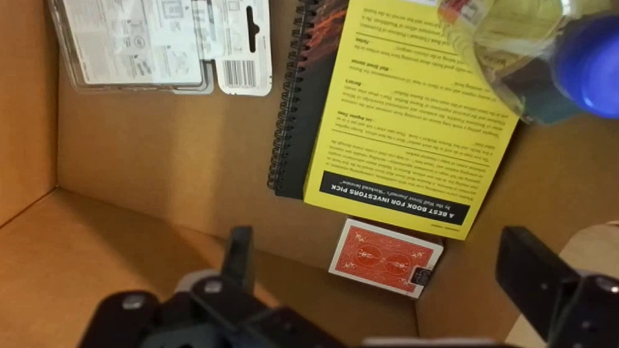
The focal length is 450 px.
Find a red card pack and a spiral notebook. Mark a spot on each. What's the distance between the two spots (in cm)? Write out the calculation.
Red card pack: at (384, 257), depth ≈ 42.3 cm
Spiral notebook: at (295, 162), depth ≈ 40.0 cm
Offset across the image ≈ 12.0 cm
Depth offset = 42.3 − 40.0 = 2.3 cm
Distance = √(offset across the image² + depth offset²) = √(12.0² + 2.3²) = 12.2 cm
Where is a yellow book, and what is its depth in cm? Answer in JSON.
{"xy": [409, 132], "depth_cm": 34.0}
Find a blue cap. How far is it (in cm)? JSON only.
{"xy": [615, 66], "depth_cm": 13.9}
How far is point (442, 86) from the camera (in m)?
0.322
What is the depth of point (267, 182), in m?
0.414
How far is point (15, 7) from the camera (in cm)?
33.0
